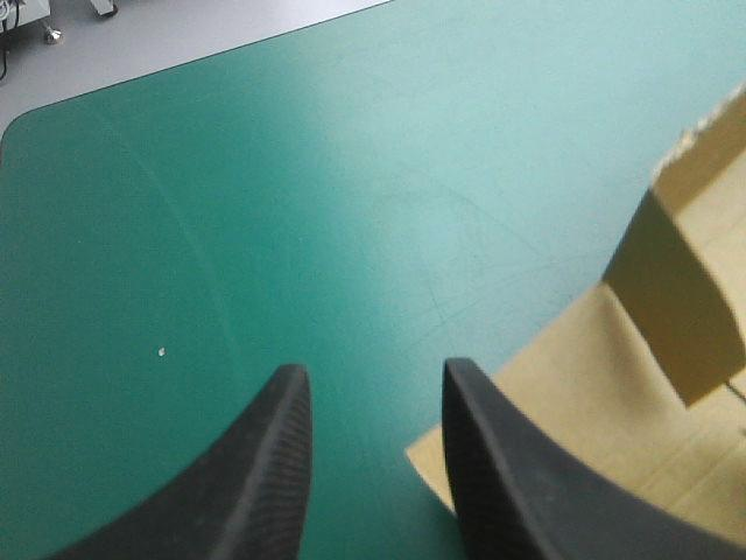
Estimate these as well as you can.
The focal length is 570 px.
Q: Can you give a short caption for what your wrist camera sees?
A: Open gripper over a green surface beside tan cardboard
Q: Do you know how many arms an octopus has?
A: An octopus has eight arms.
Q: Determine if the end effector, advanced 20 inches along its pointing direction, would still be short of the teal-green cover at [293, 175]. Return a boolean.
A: False
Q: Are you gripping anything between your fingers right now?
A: No, there is a gap between my two fingers and nothing is held in it.
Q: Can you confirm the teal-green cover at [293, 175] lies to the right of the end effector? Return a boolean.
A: False
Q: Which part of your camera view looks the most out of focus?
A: The dark gripper fingers up close
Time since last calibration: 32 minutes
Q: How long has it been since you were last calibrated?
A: It has been 32 minutes since my last calibration.
